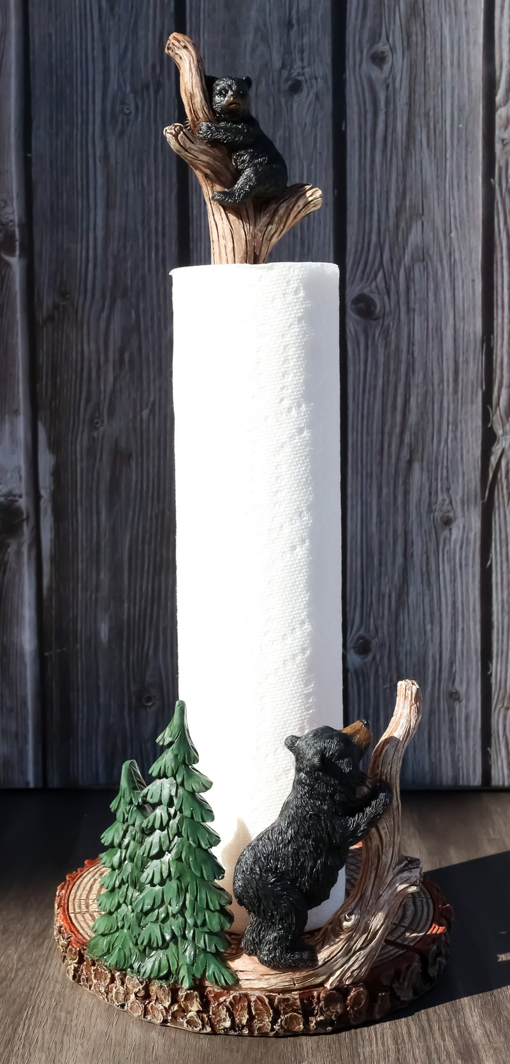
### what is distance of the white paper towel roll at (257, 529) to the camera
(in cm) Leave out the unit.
69.5

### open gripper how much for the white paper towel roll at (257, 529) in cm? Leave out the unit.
6.6

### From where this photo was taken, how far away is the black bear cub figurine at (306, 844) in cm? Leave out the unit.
67.9

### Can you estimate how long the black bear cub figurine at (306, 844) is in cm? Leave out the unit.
10.4

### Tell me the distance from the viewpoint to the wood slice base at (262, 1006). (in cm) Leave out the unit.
67.1

